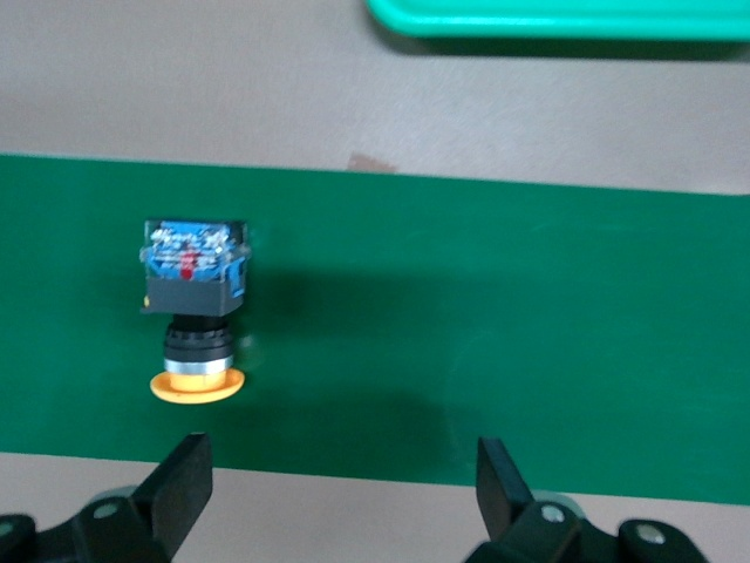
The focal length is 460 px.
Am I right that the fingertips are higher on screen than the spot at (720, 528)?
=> yes
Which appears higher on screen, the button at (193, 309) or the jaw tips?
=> the button at (193, 309)
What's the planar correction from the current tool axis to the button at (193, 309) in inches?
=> 2.6 inches to the left / 1.8 inches up
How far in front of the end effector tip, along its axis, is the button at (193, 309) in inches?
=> 1.3 inches
